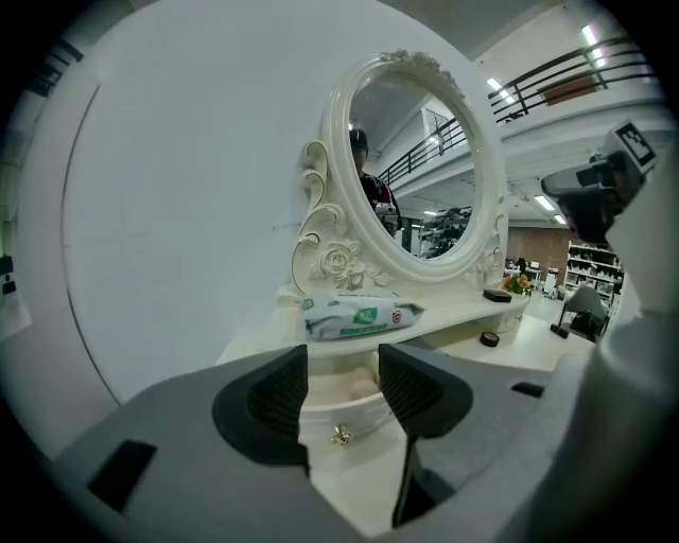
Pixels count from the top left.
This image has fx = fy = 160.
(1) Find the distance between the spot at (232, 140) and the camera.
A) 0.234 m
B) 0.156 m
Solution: A) 0.234 m
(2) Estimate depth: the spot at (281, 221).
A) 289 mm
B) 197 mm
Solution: A) 289 mm
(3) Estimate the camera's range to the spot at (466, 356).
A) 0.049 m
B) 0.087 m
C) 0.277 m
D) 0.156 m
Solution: C) 0.277 m
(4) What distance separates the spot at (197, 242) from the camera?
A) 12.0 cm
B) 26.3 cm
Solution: B) 26.3 cm
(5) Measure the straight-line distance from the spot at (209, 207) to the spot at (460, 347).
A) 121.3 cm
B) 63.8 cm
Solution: B) 63.8 cm
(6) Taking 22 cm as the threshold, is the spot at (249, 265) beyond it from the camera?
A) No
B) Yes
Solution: B) Yes
